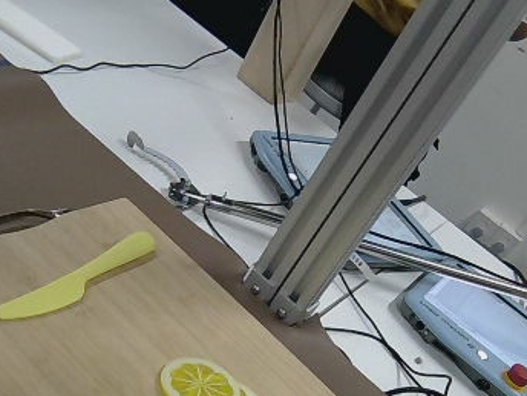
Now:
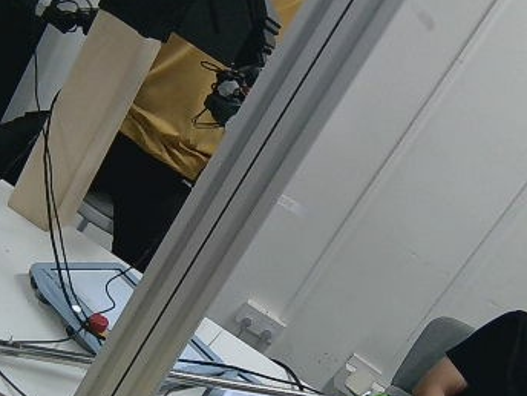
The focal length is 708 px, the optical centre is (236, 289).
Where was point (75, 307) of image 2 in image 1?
[292, 175]
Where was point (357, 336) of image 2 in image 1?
out of view
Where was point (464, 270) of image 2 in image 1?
out of view
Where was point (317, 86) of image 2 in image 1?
out of view
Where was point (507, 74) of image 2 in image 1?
out of view
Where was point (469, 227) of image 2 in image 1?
out of view
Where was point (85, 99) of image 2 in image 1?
out of view
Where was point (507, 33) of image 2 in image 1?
out of view
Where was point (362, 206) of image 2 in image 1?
out of view
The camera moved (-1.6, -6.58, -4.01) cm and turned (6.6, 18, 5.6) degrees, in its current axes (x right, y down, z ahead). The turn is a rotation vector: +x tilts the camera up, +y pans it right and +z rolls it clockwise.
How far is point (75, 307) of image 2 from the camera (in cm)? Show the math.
In image 1: (292, 175)
Lens distortion: small
Corrected for the turn = (292, 175) rotated by (-6.6, -18, -5.6) degrees = (59, 262)
Shift in y = 262 − 307 = -45 px
Pixels from centre = 262 − 289 = -27 px
Depth = (focal length × move down − pixels from centre × move ahead) ÷ shift = (708 × (-6.58) − (-27) × (-4.01)) ÷ (-45) = (-4658.64 − 108.27) ÷ (-45) = -4766.91 ÷ (-45) = 105.9 cm
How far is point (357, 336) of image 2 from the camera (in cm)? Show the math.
In image 1: out of view, so can't triangulate
Estimated depth ≈ 259.3 cm
